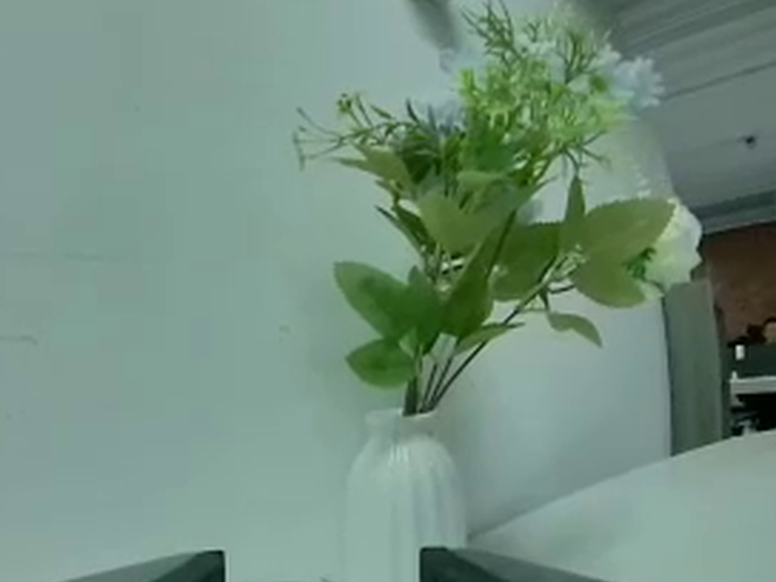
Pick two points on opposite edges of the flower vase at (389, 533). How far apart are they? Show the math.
True span ≈ 6.3 cm
Endpoints: (342, 530), (465, 539)
Apparent span = √((465 − 342)² + (539 − 530)²) = 123 px
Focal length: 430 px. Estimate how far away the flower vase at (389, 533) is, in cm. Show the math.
Depth = focal length × true span ÷ apparent span = 430 × 6.3 ÷ 123 = 22.0 cm
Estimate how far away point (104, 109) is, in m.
0.20
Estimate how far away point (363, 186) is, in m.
0.31
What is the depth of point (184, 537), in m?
0.20
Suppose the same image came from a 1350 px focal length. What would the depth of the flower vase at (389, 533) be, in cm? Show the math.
Depth = focal length × true span ÷ apparent span = 1350 × 6.3 ÷ 123 = 69.1 cm
